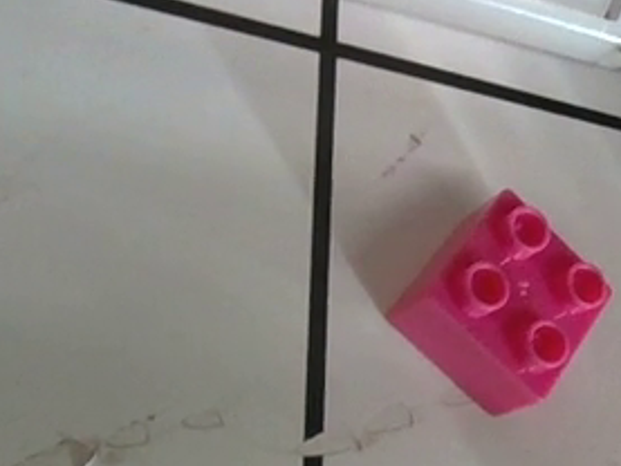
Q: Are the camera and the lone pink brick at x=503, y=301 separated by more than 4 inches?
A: yes
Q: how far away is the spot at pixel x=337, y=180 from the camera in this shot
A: 7.3 inches
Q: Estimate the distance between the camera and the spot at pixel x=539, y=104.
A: 8.3 inches
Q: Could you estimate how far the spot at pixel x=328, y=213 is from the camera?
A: 7.2 inches
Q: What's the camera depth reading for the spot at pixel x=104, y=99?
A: 6.9 inches
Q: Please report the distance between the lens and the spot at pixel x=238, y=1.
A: 7.6 inches
